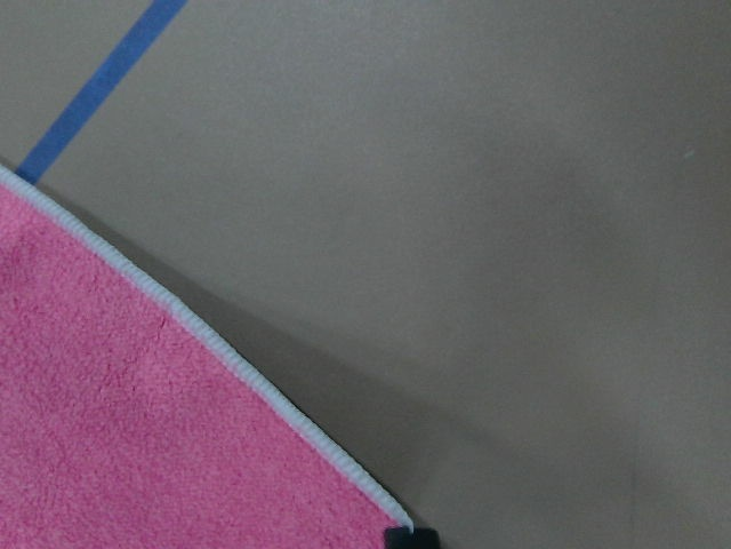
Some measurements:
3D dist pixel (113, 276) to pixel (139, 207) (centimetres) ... 2.8
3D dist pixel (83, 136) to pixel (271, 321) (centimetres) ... 10.2
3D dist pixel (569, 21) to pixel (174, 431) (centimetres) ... 19.6
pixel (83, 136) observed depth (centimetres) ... 20.1
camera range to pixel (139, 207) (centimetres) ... 19.8
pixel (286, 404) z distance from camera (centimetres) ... 18.6
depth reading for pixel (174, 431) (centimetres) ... 19.2
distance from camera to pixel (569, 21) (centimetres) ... 17.0
